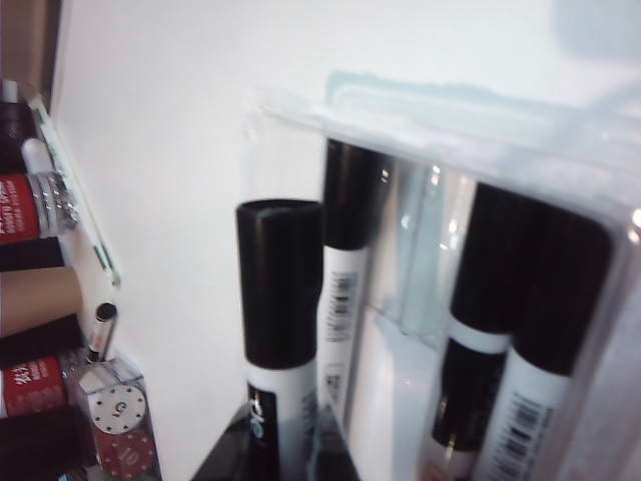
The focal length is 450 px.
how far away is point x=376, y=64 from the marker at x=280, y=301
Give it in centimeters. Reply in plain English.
A straight line from the marker at x=280, y=301 to point x=376, y=64 would be 8.3 cm long.

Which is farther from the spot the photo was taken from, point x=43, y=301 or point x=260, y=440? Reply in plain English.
From the camera's viewpoint, the farther of point x=43, y=301 and point x=260, y=440 is point x=43, y=301.

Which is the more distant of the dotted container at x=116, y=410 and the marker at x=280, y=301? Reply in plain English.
Of the dotted container at x=116, y=410 and the marker at x=280, y=301, the more remote from the camera is the dotted container.

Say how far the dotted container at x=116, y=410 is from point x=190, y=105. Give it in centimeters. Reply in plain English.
The distance from the dotted container at x=116, y=410 to point x=190, y=105 is 25.8 cm.

